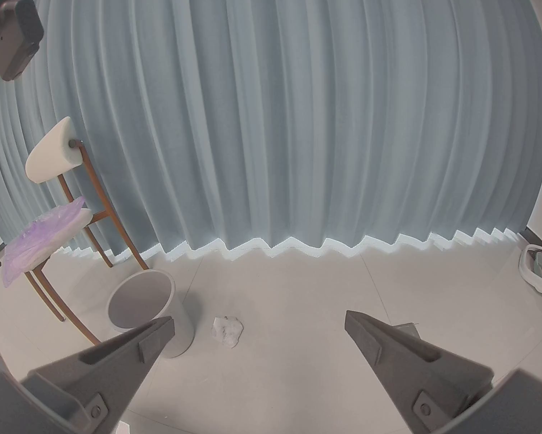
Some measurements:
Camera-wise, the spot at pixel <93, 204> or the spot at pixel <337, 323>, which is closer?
It's the spot at pixel <337, 323>.
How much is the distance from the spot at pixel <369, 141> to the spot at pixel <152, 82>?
824 millimeters
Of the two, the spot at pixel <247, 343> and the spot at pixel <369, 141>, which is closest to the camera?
It looks like the spot at pixel <247, 343> is nearer.
